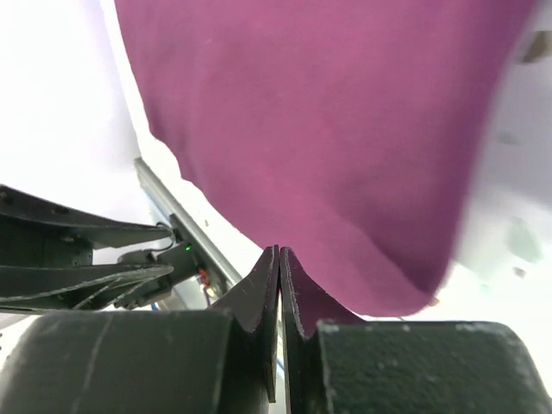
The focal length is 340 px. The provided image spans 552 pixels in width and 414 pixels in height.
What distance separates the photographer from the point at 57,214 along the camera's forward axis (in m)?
0.244

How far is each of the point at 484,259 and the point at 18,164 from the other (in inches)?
29.53

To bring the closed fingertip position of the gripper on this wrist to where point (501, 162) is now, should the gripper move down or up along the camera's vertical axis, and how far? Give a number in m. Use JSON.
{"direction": "up", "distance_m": 0.040}

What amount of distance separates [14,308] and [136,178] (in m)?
0.611

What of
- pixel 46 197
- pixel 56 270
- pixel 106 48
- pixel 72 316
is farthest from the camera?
pixel 46 197

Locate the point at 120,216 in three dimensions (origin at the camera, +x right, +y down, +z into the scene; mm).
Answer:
(-394, 9, 819)

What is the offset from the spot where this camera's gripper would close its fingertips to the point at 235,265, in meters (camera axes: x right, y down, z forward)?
(-0.066, 0.058, 0.340)

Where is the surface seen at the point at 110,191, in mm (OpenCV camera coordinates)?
(-392, -47, 767)

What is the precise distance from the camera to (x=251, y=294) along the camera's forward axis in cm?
9.0

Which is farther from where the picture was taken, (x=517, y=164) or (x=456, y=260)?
(x=456, y=260)

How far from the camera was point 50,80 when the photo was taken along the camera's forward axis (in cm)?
58.0

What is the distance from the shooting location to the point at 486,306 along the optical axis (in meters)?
0.184

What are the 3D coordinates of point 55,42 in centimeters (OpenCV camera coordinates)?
(-37.7, -28.2, 55.6)

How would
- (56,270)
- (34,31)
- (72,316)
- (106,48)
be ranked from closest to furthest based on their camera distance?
(72,316)
(56,270)
(34,31)
(106,48)

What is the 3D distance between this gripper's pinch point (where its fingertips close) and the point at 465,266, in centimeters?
10.8

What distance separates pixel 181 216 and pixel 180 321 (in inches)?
23.66

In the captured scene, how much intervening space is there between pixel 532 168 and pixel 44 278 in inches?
11.06

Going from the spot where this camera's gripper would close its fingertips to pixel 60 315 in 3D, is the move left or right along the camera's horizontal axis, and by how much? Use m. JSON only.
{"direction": "left", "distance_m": 0.021}

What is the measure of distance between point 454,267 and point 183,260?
0.478 meters

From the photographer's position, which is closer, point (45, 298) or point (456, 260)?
point (456, 260)

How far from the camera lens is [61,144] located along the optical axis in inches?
25.50

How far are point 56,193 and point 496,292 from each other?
2.556 feet

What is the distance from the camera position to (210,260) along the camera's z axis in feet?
1.827

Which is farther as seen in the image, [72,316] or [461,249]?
[461,249]

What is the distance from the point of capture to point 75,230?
253mm

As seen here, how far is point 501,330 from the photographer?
3.3 centimetres

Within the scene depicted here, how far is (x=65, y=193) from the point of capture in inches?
27.74
